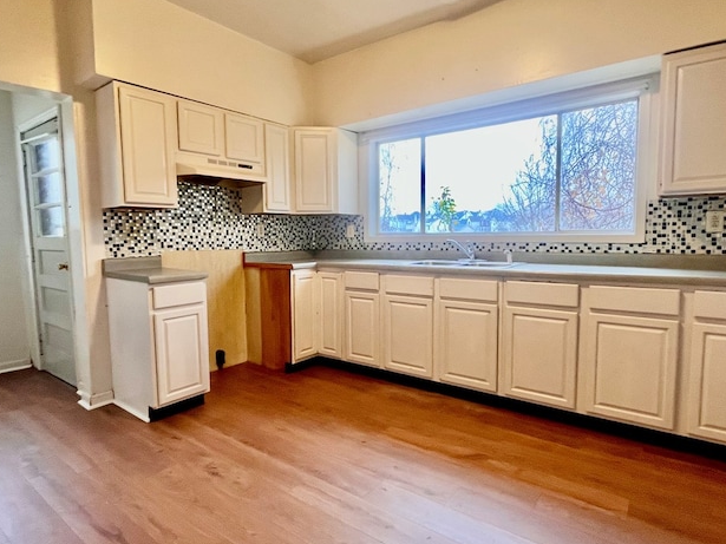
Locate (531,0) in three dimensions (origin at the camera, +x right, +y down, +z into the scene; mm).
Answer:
(1053, -1696, 2507)

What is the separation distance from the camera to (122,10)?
2.44 m

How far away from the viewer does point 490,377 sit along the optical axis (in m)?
2.61

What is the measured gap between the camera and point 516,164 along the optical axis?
3126mm

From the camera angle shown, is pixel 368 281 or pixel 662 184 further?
pixel 368 281

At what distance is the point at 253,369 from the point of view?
344 cm

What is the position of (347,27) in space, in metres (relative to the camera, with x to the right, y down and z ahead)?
(-0.12, -1.87, 3.06)

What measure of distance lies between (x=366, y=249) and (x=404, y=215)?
19.7 inches

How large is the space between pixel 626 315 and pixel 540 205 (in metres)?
1.15

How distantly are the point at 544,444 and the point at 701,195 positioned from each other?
1643 mm

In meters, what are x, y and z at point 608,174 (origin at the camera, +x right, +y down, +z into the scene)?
(1.66, -0.66, 2.73)

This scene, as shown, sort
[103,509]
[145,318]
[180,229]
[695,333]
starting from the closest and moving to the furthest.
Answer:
[103,509]
[695,333]
[145,318]
[180,229]

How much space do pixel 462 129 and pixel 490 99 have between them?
445 millimetres

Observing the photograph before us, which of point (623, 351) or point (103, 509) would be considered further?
point (623, 351)

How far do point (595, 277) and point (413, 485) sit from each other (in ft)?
4.73

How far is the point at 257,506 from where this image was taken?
1.67 meters

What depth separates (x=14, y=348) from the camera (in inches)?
137

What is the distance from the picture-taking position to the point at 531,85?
2628 mm

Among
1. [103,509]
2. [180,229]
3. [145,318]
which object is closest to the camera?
[103,509]

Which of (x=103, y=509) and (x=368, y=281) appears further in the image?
(x=368, y=281)

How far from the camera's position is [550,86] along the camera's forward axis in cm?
267

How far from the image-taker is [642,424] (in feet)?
7.06

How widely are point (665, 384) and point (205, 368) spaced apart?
2.67m
